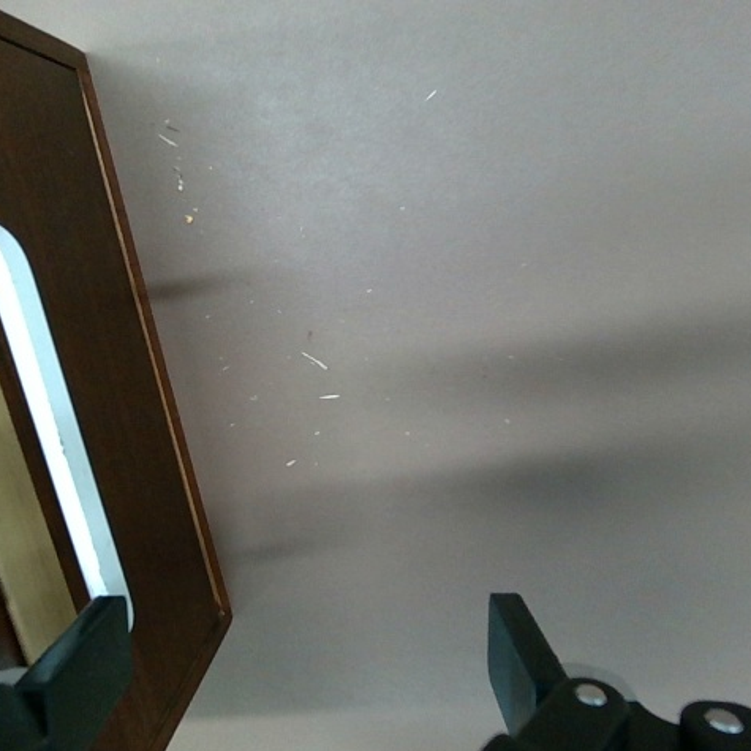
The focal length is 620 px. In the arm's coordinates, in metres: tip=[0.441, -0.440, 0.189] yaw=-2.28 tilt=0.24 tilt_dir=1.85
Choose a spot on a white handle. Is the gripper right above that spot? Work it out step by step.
White handle: at (29, 389)
Spot straight below the gripper: (376, 398)
Gap right in the picture ≈ -0.100 m
Gap up in the picture ≈ 0.051 m
Picture right, in the arm's axes = (cos(yaw), sin(yaw)) = (cos(-2.28), sin(-2.28)) = (-0.651, -0.759)
Picture up, in the arm's axes = (-sin(yaw), cos(yaw)) = (0.759, -0.651)
Move = gap right × picture right + gap up × picture up = -0.100 × (-0.651, -0.759) + 0.051 × (0.759, -0.651) = (0.104, 0.043) m
New position = tip + move = (0.441, -0.440) + (0.104, 0.043) = (0.545, -0.397) m
Distance to move = √(0.104² + 0.043²) = 0.113 m
Lined up (within 0.02 m)? 0.113 ≥ 0.02, so no
